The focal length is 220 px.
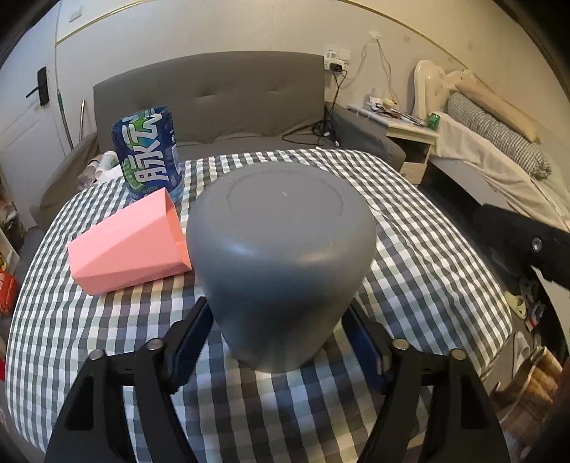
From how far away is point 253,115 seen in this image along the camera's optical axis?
899 millimetres

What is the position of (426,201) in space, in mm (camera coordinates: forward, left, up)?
(269, -225, 64)

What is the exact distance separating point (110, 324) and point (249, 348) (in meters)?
0.127

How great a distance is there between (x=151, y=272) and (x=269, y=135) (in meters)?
1.009

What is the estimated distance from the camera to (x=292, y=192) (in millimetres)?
73

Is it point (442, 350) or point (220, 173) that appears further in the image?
point (220, 173)

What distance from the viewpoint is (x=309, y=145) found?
89.0 cm

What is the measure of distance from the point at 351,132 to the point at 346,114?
11.9 centimetres

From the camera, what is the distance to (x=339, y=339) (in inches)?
5.29

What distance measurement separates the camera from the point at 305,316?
6.2 cm

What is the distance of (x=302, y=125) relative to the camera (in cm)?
98.0

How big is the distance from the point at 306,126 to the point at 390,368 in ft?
3.710

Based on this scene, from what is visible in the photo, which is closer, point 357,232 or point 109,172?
point 357,232

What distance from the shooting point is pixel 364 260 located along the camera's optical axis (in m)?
0.063

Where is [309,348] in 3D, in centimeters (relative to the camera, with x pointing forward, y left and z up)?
(9.2, -1.5, -4.8)

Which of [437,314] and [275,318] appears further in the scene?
[437,314]

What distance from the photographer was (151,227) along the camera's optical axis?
0.126 m

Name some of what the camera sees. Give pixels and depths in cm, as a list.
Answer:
- grey cup [281,263]: 5.4 cm
- pink box [128,245]: 12.3 cm
- blue bottle [150,153]: 17.5 cm
